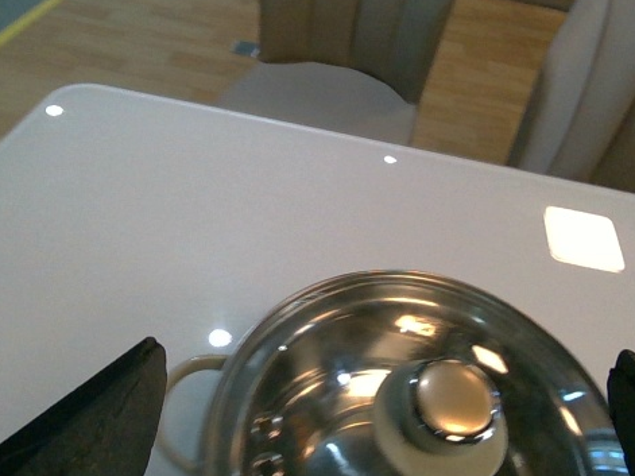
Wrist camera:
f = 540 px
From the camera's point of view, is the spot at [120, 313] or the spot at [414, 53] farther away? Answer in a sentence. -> My answer is the spot at [414, 53].
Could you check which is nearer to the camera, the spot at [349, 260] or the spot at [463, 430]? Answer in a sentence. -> Pretty sure it's the spot at [463, 430].
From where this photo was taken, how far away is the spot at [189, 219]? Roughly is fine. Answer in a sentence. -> I'd estimate 59 cm.
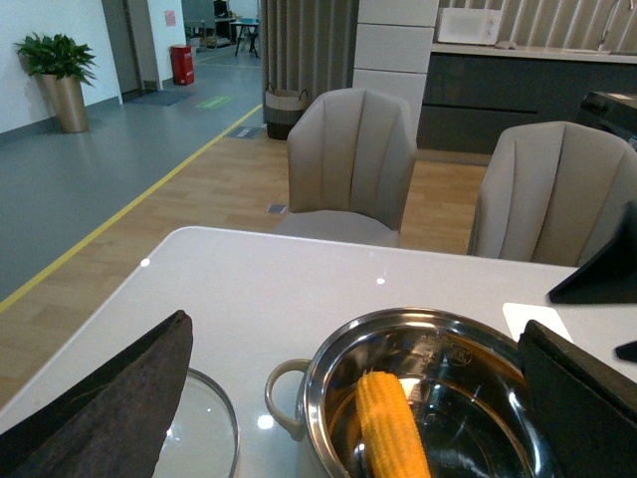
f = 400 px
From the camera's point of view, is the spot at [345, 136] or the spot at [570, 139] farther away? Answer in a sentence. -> My answer is the spot at [345, 136].
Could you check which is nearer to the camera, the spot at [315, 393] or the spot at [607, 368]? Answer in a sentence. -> Pretty sure it's the spot at [607, 368].
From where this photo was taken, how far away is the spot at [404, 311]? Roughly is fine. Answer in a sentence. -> I'd estimate 43 cm.
